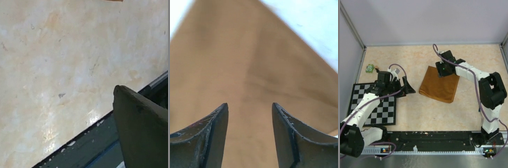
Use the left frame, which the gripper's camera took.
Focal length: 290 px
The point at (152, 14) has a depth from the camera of 48 cm.
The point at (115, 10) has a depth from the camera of 40 cm.
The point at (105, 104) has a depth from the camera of 46 cm.
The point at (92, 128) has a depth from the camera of 45 cm.
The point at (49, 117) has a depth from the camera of 36 cm.
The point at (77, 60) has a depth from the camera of 37 cm.
